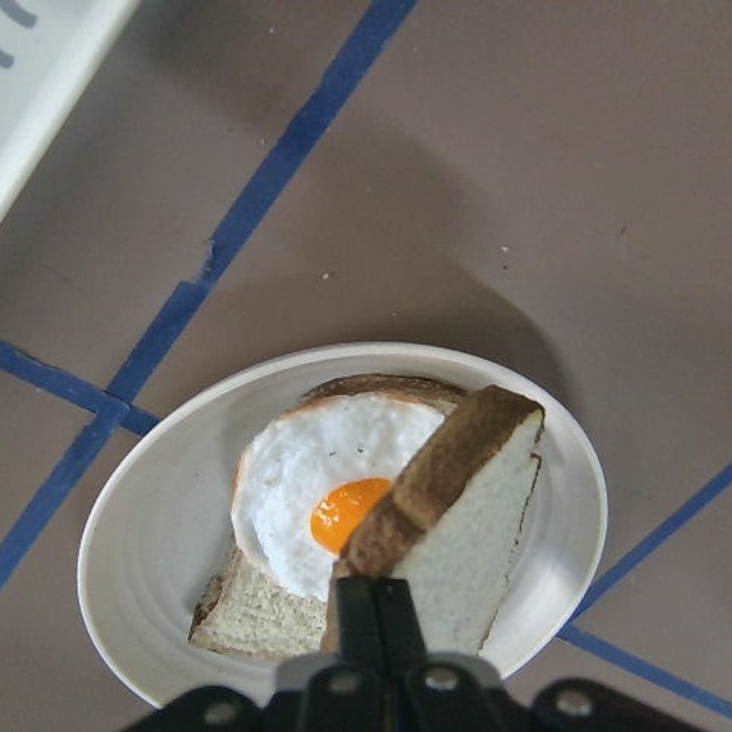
fingertip plane to the plate at column 157, row 529	3.9 inches
the plate at column 157, row 529 left or right of hand	left
